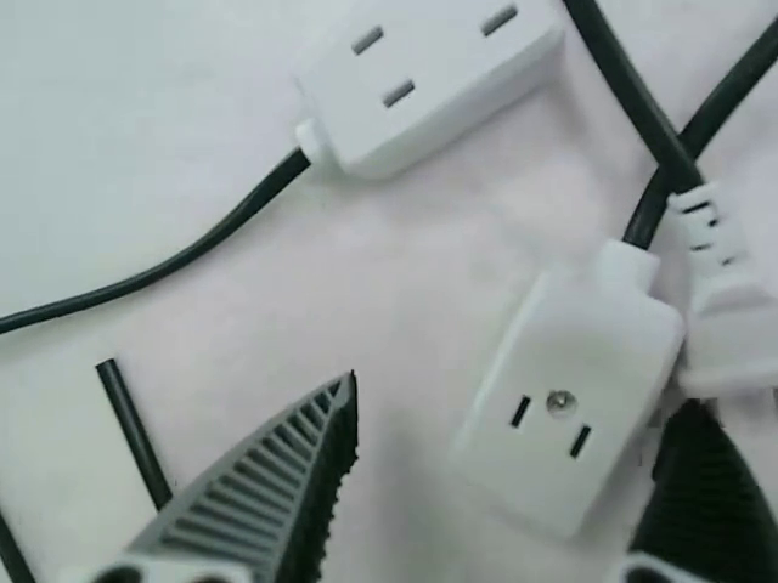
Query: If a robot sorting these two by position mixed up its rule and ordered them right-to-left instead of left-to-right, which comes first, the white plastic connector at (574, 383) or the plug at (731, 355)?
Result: The plug.
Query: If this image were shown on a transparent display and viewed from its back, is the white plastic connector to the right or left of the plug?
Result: Right.
